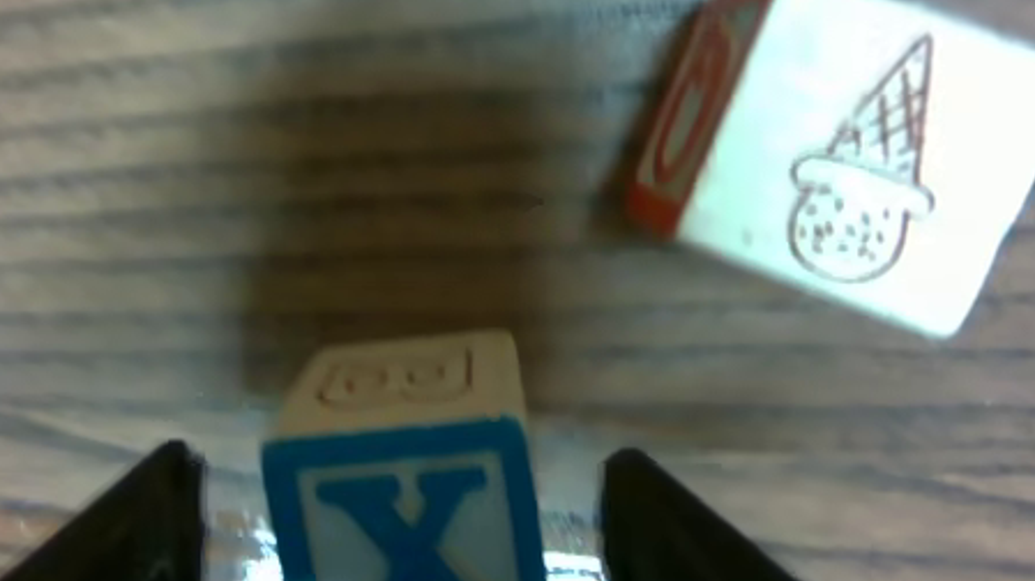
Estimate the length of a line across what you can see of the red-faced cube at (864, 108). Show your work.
True span ≈ 2.9 cm
Opposite edges: (798, 287), (903, 4)
Span in pixels = √((903 - 798)² + (287 - 4)²) = 302 px
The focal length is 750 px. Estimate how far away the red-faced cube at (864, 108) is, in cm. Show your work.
Depth = focal length · true span / span in pixels = 750 · 2.9 / 302 = 7.2 cm
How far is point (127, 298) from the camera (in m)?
0.113
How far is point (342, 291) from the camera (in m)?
0.110
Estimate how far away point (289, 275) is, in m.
0.111
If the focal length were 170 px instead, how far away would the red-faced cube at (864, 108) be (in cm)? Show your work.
Depth = focal length · true span / span in pixels = 170 · 2.9 / 302 = 1.6 cm
